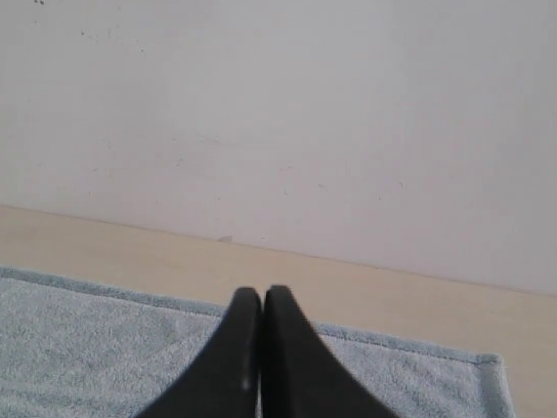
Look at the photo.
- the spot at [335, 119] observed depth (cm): 63.9
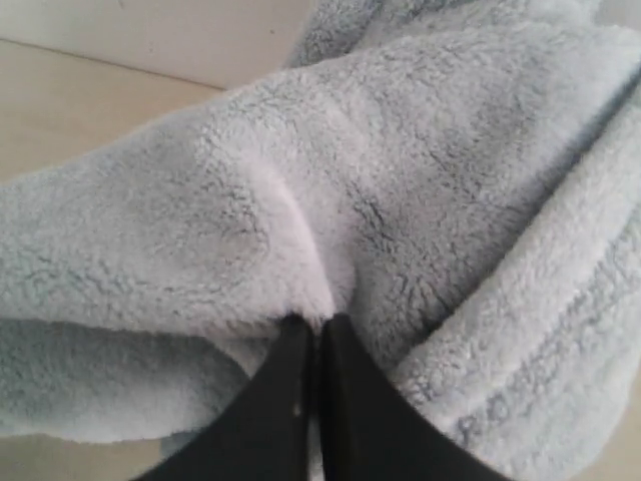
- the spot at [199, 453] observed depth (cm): 6.4
